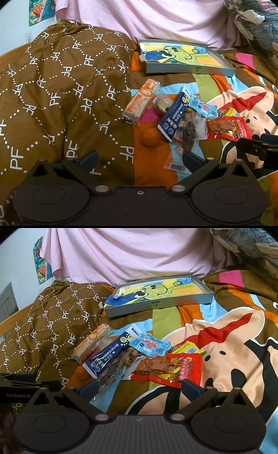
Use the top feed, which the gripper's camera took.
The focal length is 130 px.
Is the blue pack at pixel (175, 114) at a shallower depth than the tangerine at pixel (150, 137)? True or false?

false

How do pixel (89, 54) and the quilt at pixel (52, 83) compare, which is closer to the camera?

the quilt at pixel (52, 83)

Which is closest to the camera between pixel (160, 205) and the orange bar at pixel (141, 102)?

pixel (160, 205)

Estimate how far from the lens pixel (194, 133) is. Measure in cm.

roughly 24.4 cm

